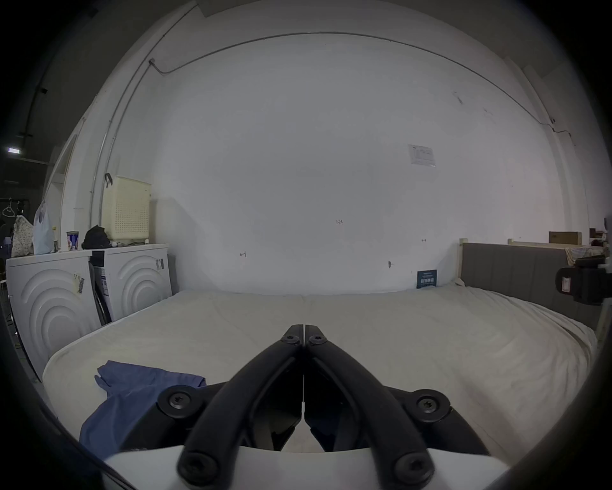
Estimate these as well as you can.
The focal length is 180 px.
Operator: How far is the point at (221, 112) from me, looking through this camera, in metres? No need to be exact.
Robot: 1.13 m
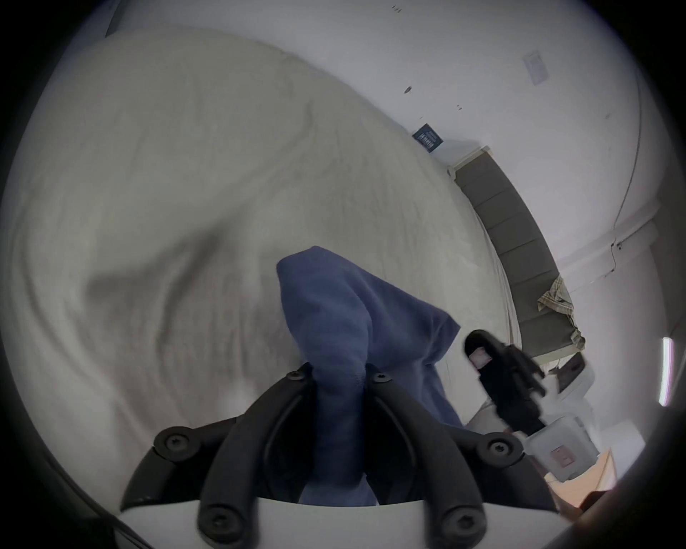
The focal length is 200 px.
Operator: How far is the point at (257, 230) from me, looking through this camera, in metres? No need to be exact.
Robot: 0.16 m
